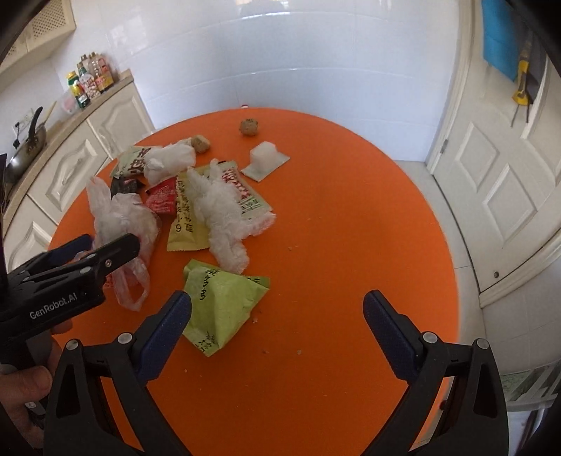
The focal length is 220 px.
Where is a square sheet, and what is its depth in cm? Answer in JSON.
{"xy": [265, 158], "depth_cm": 20.7}
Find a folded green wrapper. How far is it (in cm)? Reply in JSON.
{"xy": [221, 305], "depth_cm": 11.9}
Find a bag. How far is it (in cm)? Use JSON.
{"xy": [119, 218], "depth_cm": 14.4}
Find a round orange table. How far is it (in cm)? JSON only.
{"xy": [351, 218], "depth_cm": 17.1}
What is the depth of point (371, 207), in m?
0.174
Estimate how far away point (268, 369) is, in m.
0.115
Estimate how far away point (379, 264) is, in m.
0.145
